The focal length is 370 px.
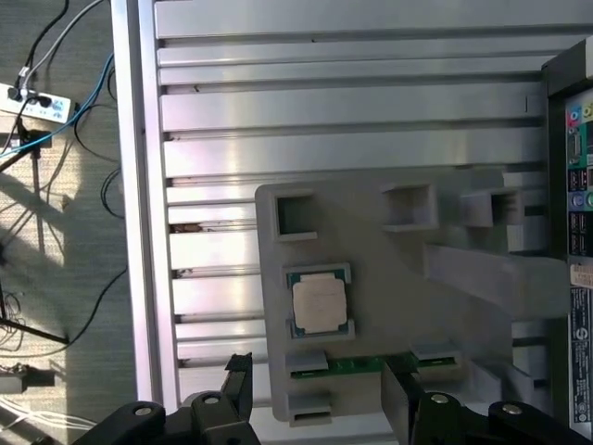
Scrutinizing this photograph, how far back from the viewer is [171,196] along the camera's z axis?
31.6 centimetres

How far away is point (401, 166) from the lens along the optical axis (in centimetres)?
32.1

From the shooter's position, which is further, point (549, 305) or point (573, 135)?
point (573, 135)

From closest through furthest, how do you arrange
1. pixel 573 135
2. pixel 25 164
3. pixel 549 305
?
pixel 549 305 < pixel 573 135 < pixel 25 164

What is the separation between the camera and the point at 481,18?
31.8 centimetres

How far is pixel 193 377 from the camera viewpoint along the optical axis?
323 mm

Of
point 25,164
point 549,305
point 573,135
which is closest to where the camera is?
point 549,305

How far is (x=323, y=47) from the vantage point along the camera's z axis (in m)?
0.32

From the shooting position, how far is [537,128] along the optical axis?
323 mm

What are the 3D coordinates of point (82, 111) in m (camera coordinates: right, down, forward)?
(-0.660, -0.355, 1.116)

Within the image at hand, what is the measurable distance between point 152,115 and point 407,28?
233 mm

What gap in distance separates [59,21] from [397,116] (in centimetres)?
125.5

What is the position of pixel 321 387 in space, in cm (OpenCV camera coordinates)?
(2.2, 14.0, 31.9)

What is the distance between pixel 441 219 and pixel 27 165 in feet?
4.14

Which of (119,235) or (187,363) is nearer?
(187,363)

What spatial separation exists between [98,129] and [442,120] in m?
1.11

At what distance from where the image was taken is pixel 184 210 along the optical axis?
31.7 cm

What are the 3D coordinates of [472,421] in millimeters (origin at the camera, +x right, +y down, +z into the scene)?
(49, 54, 100)

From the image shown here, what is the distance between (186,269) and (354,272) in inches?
5.75

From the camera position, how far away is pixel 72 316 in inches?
45.09

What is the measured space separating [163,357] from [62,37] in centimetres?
121.3

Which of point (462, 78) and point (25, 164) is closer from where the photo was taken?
point (462, 78)

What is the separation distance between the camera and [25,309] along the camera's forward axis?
113.9 cm
